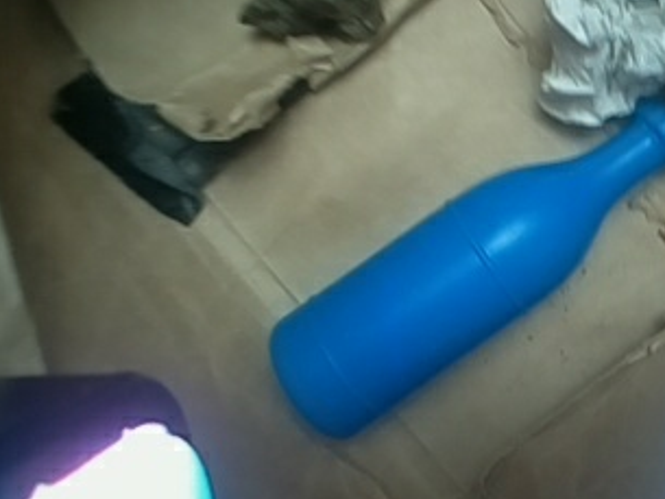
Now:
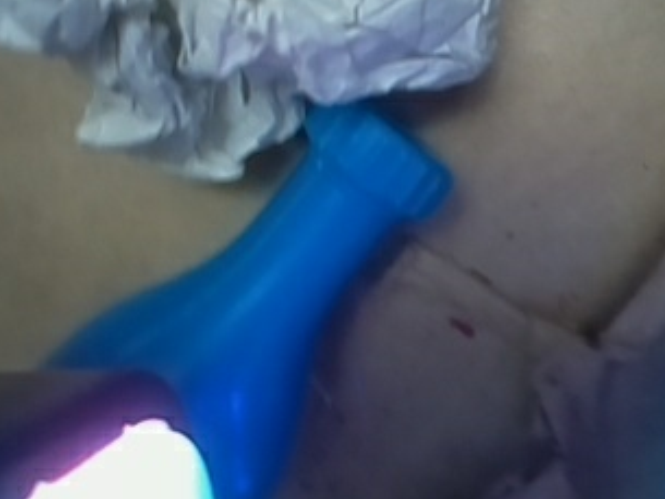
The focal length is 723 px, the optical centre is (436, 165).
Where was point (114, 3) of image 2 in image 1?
[611, 35]
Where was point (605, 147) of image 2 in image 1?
out of view
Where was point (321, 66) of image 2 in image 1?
out of view
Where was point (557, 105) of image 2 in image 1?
out of view
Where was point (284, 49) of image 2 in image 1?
out of view
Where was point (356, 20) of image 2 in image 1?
out of view
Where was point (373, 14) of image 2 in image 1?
out of view
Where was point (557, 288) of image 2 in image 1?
out of view
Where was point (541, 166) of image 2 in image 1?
out of view
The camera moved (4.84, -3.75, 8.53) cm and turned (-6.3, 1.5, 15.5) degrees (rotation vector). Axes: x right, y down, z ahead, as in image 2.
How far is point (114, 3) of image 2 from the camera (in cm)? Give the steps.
Match in image 1: (611, 35)
Lens distortion: small
With the camera's turn undone = (611, 35) rotated by (6.3, -1.5, -15.5) degrees = (543, -88)
Parallax in x = 543 - 114 = 429 px
Pixels from centre = 543 - 436 = 107 px
Depth = (focal length · move right - pixels from centre · move ahead) / parallax = (723 · 4.84 - 107 · 8.53) / 429 = (3499.32 - 912.71) / 429 = 2586.61 / 429 = 6.0 cm
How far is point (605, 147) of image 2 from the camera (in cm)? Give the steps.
Match in image 1: out of view, so can't triangulate
Depth ≈ 8.9 cm
